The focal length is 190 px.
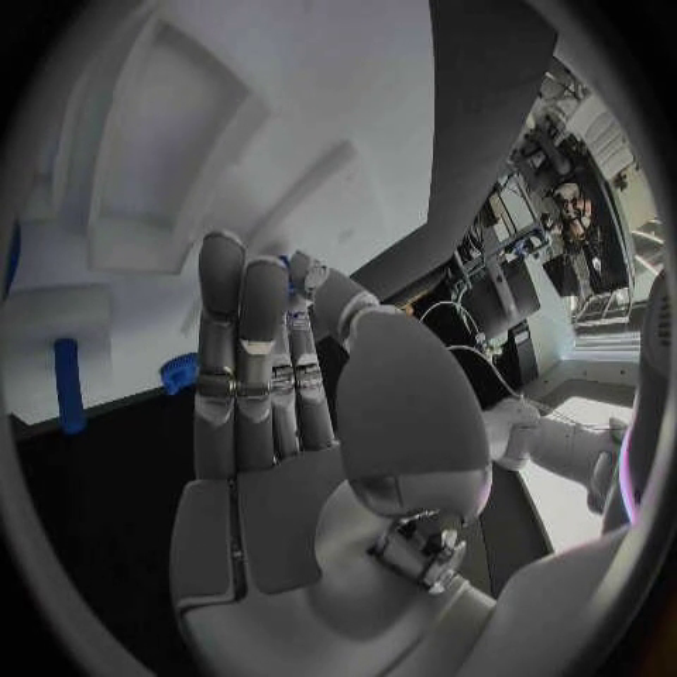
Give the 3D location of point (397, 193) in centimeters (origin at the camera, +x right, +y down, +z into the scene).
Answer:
(4.9, -8.9, 12.5)

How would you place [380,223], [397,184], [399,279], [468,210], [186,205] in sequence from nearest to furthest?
[186,205], [397,184], [380,223], [468,210], [399,279]

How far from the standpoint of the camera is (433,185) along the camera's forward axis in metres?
0.136

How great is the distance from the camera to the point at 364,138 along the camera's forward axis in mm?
73

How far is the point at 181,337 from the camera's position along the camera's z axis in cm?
14.7

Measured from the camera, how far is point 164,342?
0.437ft

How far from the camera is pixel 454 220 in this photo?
23.6cm

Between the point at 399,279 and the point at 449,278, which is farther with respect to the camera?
the point at 449,278

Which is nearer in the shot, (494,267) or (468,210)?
(468,210)

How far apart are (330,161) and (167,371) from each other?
0.234 meters

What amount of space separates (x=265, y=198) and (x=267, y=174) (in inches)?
0.48

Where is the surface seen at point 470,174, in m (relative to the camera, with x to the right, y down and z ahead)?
(0.139, -0.134, 0.135)

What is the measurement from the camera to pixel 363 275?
273 mm

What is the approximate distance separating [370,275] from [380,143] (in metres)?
0.218

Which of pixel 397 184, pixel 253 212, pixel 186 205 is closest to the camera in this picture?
pixel 186 205

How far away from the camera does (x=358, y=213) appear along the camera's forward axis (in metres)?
0.128

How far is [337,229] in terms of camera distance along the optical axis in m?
0.131

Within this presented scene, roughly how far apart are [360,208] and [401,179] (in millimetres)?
35

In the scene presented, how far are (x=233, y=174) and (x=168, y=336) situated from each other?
138mm

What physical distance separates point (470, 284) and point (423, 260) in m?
0.753

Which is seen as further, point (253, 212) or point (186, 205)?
point (253, 212)

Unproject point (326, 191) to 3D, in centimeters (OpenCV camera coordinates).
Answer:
(-0.4, -6.6, 9.4)

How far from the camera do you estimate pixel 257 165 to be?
6.3 cm
